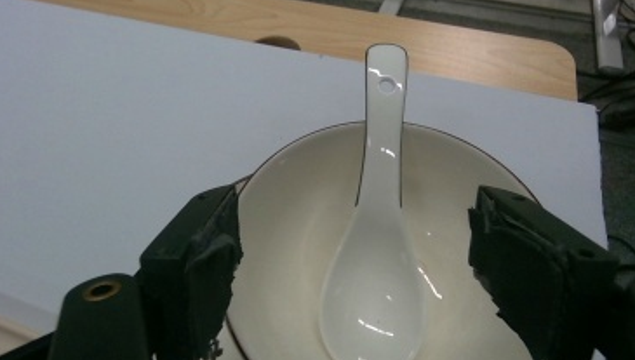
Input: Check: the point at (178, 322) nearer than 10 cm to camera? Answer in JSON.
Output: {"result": true}
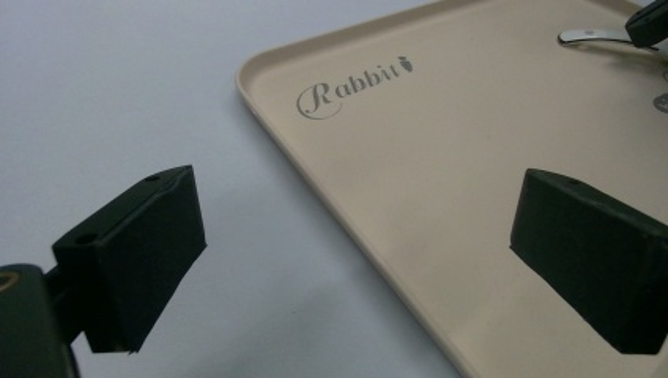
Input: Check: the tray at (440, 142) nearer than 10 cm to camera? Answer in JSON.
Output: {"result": false}
